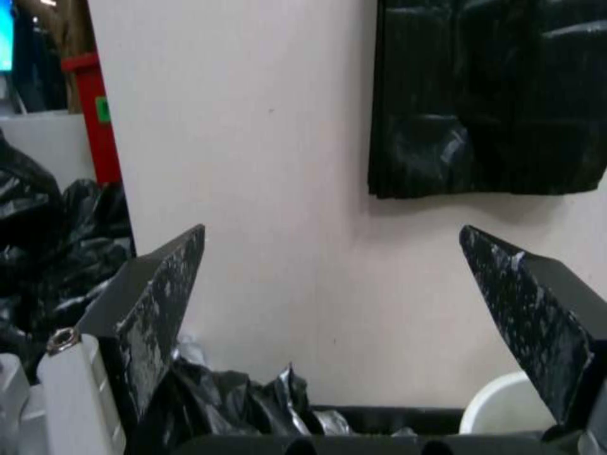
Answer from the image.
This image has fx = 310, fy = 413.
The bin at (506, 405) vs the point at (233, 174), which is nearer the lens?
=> the bin at (506, 405)
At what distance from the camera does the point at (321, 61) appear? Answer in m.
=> roughly 0.461 m
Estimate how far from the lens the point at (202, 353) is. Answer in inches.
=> roughly 22.9 in
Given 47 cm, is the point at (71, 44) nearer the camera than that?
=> no
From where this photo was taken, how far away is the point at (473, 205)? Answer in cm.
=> roughly 49.4 cm
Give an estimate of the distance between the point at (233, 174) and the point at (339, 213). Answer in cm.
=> roughly 18.3 cm
